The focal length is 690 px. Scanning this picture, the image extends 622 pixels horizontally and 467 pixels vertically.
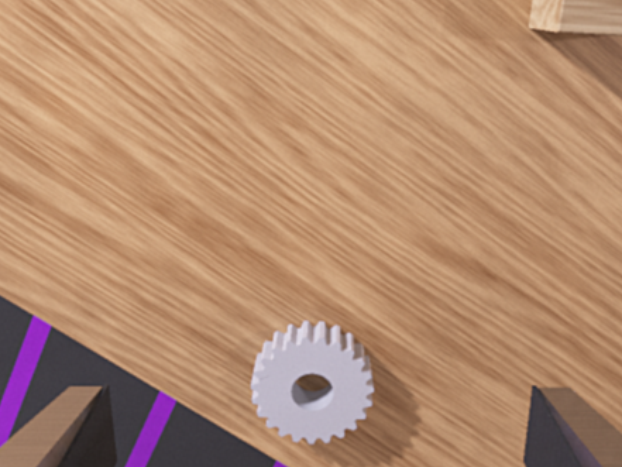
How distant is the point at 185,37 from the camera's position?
0.213 m

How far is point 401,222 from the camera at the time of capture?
23.0 centimetres

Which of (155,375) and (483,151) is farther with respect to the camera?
(155,375)

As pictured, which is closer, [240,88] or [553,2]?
[553,2]

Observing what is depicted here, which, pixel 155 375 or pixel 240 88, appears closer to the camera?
pixel 240 88

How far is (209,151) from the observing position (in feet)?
0.735

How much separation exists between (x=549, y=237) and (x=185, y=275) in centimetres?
12.4

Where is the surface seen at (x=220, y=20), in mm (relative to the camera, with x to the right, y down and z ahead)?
(-27, -65, 211)

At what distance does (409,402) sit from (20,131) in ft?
0.534

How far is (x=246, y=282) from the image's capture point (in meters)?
0.238

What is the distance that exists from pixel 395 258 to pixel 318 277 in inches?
1.08

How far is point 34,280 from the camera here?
240mm

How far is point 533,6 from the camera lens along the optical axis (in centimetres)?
20.4

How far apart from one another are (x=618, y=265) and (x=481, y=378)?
62 mm

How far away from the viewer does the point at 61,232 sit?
0.768 ft

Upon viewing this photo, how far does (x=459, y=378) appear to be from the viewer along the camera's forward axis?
248 millimetres

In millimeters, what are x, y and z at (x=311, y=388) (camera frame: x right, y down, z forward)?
(0, 57, 251)
